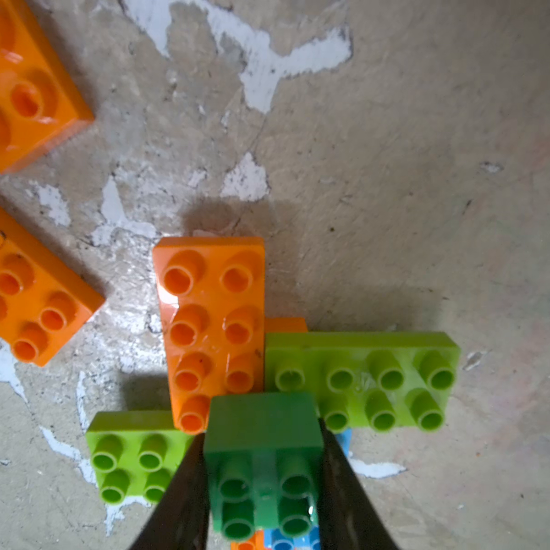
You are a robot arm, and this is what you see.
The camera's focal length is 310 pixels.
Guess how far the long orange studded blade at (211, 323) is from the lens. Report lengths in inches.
About 3.7 in from the camera.
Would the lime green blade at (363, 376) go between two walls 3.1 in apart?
yes
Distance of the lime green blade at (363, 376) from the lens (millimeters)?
Close to 103 mm.
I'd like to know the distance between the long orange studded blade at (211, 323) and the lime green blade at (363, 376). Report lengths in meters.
Looks like 0.053 m.
